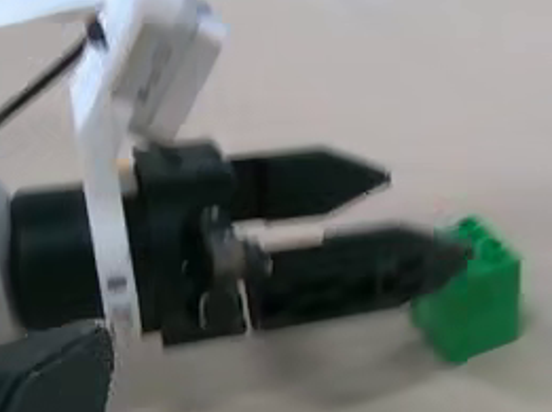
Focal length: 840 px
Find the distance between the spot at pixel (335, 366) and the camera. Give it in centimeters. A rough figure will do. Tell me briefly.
The z-distance from the camera to the spot at pixel (335, 366) is 30 centimeters.

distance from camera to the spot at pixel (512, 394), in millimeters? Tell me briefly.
Looking through the camera, the spot at pixel (512, 394) is about 275 millimeters away.

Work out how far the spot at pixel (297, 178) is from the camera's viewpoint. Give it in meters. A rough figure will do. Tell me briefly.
From the viewpoint of this photo, the spot at pixel (297, 178) is 0.31 meters away.

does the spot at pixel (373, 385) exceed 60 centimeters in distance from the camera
nope

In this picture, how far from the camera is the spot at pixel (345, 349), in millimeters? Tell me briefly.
The camera sees the spot at pixel (345, 349) at a depth of 305 millimeters.

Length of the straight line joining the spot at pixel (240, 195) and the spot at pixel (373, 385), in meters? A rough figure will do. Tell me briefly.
From the spot at pixel (240, 195) to the spot at pixel (373, 385) it is 0.08 meters.

